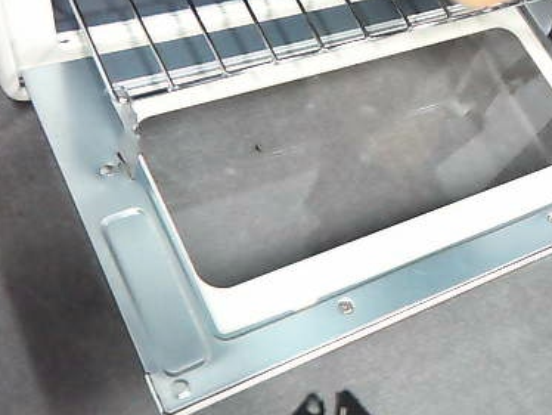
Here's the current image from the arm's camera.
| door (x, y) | (x=411, y=296) |
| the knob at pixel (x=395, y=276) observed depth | not in frame |
